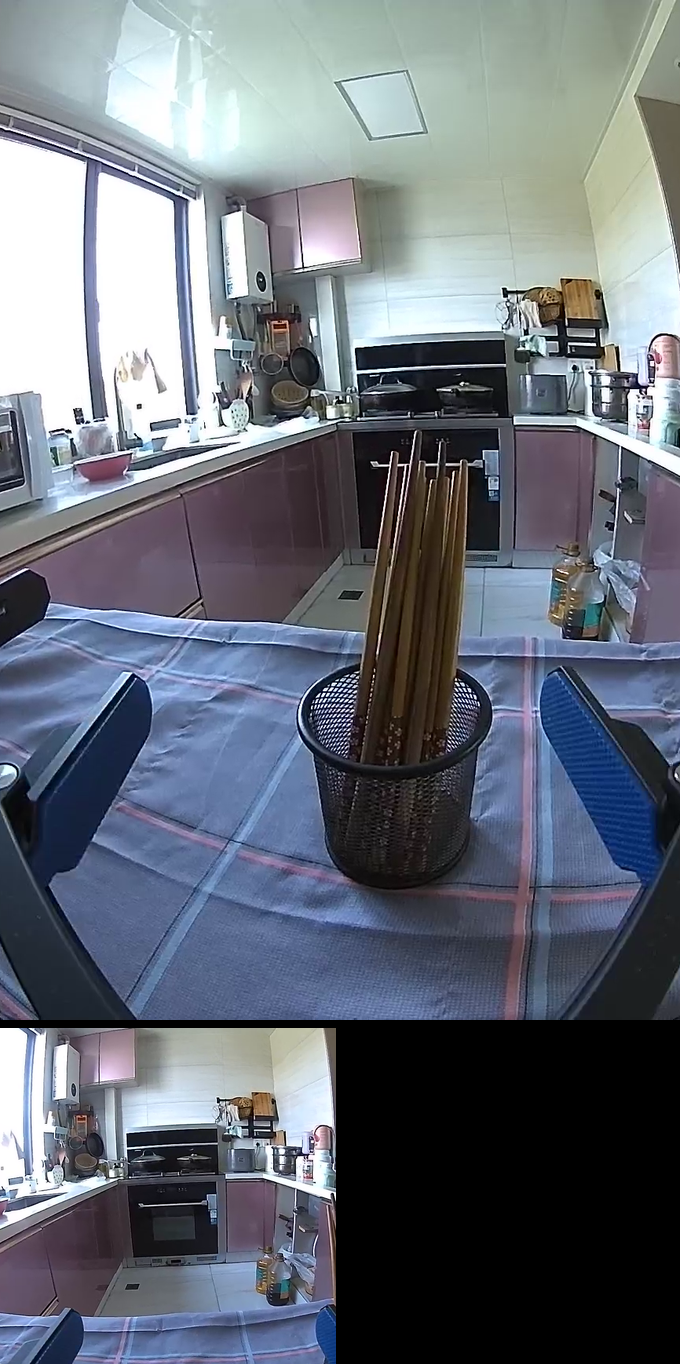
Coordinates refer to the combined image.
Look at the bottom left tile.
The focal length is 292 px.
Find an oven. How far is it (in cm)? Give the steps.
Pixel: (175, 1220)
Endpoints: (129, 1222), (224, 1219)
Apparent size = √((224 - 129)² + (1222 - 1219)²) = 95 px
Real size ≈ 80.9 cm
Distance from the camera = focal length × real size / apparent size = 292 × 80.9 / 95 = 248.7 cm
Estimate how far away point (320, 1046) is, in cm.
160.4
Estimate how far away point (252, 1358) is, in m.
0.336
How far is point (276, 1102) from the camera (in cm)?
272.8
